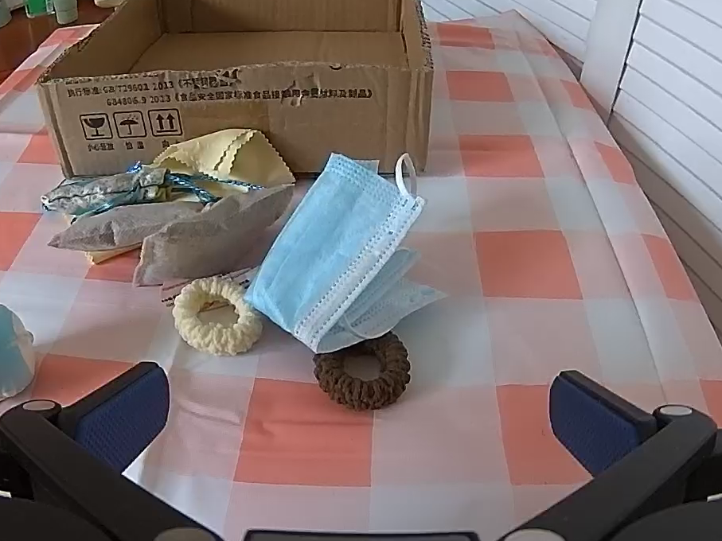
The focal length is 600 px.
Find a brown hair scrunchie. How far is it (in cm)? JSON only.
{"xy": [365, 394], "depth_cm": 24.9}
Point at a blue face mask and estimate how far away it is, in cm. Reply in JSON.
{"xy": [330, 279], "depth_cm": 26.5}
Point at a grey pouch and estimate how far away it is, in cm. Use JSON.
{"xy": [206, 243], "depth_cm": 28.6}
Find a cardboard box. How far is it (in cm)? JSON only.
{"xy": [268, 71], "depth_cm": 33.3}
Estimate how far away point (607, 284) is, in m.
0.317
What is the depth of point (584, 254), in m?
0.336
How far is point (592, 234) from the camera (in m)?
0.350
